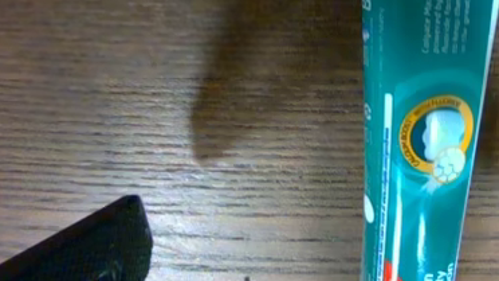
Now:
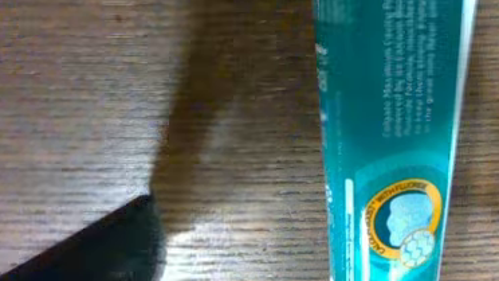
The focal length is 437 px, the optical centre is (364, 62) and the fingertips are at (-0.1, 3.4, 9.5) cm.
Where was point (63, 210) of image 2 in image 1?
[119, 132]
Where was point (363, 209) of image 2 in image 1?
[400, 123]
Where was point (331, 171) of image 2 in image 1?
[372, 88]
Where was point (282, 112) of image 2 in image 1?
[323, 41]
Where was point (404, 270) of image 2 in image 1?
[436, 185]
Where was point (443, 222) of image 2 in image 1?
[473, 146]
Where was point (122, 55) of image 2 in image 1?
out of view
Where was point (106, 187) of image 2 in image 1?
[158, 111]
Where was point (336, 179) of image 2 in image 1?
[375, 96]
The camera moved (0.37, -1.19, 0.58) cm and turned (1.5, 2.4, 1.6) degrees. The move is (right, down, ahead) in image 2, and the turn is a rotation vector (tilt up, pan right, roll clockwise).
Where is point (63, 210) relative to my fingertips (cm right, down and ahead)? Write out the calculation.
Same point in image 1: (119, 132)
Lens distortion: small
Without the rotation = (119, 132) rotated by (-1.5, -2.4, -1.6) degrees = (95, 153)
Disparity in y = 153 - 210 = -57 px
Pixels from centre = 153 - 62 = 91 px
Depth = (focal length * move down - pixels from centre * move ahead) / disparity = (437 * (-1.19) - 91 * 0.58) / (-57) = (-520.03 - 52.78) / (-57) = -572.81 / (-57) = 10.0 cm
Right of the camera = (x - centre x) * depth / focal length = (63 - 364) * 10.0 / 437 = -6.9 cm
Down from the camera = (y - centre y) * depth / focal length = (210 - 62) * 10.0 / 437 = 3.4 cm
From the fingertips = (right, down, depth) - fingertips = (-6.9, 3.4, 10.0) - (-0.1, 3.4, 9.5) = (-6.8, 0.0, 0.5) cm
Would the fingertips close on that exact spot? no
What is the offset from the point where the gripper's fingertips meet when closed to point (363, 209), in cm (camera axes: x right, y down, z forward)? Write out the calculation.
Same point in image 1: (400, 123)
Lens distortion: small
Without the rotation = (400, 123) rotated by (-1.5, -2.4, -1.6) degrees = (384, 134)
Disparity in y = 134 - 209 = -75 px
Pixels from centre = 134 - 62 = 72 px
Depth = (focal length * move down - pixels from centre * move ahead) / disparity = (437 * (-1.19) - 72 * 0.58) / (-75) = (-520.03 - 41.76) / (-75) = -561.79 / (-75) = 7.5 cm
Right of the camera = (x - centre x) * depth / focal length = (363 - 364) * 7.5 / 437 = 0.0 cm
Down from the camera = (y - centre y) * depth / focal length = (209 - 62) * 7.5 / 437 = 2.5 cm
From the fingertips = (right, down, depth) - fingertips = (0.0, 2.5, 7.5) - (-0.1, 3.4, 9.5) = (0.1, -0.9, -2.0) cm
Would the fingertips close on that exact spot? maybe
